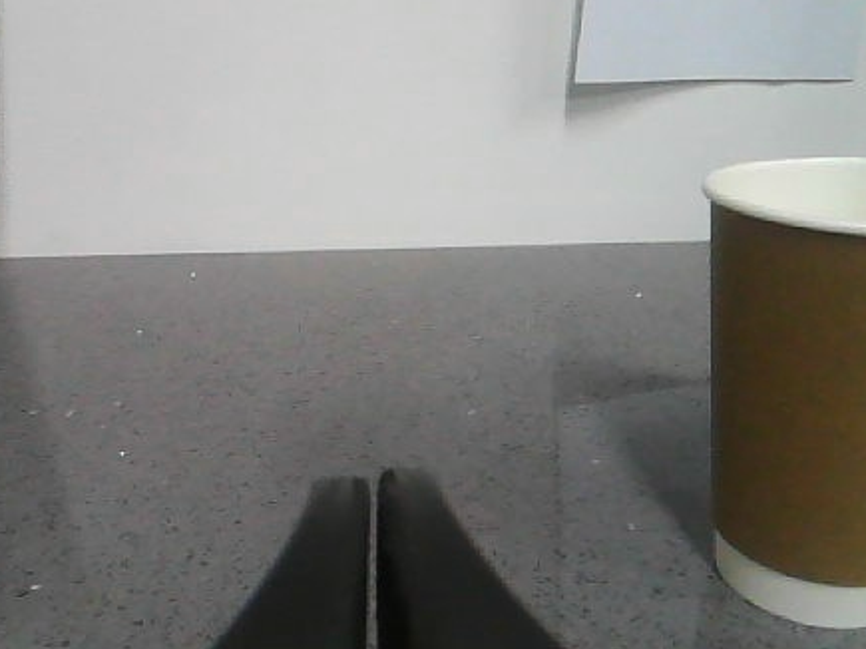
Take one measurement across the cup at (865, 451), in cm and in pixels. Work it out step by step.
True span ≈ 14.8 cm
Opposite edges: (865, 160), (865, 626)
Span in pixels = 626 - 160 = 466 px
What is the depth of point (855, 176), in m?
0.327
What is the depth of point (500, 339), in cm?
53.9
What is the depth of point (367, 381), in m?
0.488
